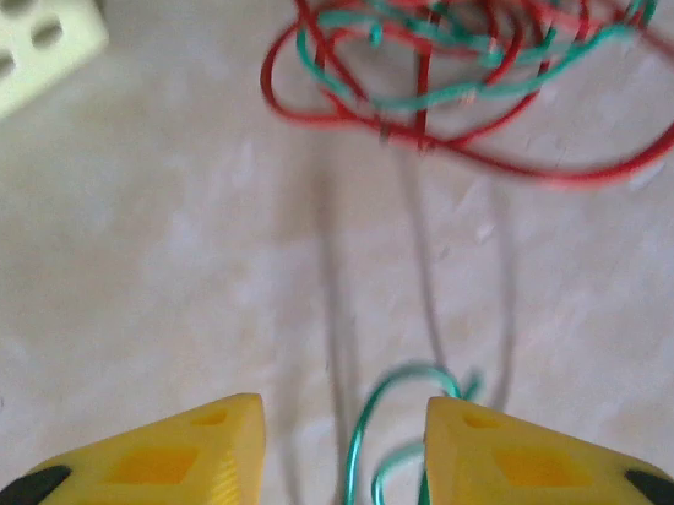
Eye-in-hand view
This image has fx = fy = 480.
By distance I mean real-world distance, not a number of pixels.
Give an estimate of the distance between the point at x=141, y=455 and the point at x=324, y=324. Reply in plain English. Answer: 3.1 inches
Please estimate how far the point at x=386, y=52 lies from the point at x=33, y=294. Reply in plain English. Answer: Approximately 5.2 inches.
Can you tell me whether the point at x=141, y=455 or the point at x=386, y=52 is closer to the camera? Reply in plain English. Answer: The point at x=141, y=455, I think.
Compute the depth of the point at x=324, y=324 in camera coordinates. Reply in plain English. Answer: The depth is 5.8 inches.
closest to cam between the point at x=530, y=300 and the point at x=38, y=34? Reply in plain English. Answer: The closer one is the point at x=38, y=34.
distance from camera to the point at x=204, y=212? Reply in plain English. Answer: Looks like 5.8 inches.
Compute the depth of the point at x=33, y=294 in camera coordinates. Reply in plain English. Answer: I'd estimate 5.4 inches.
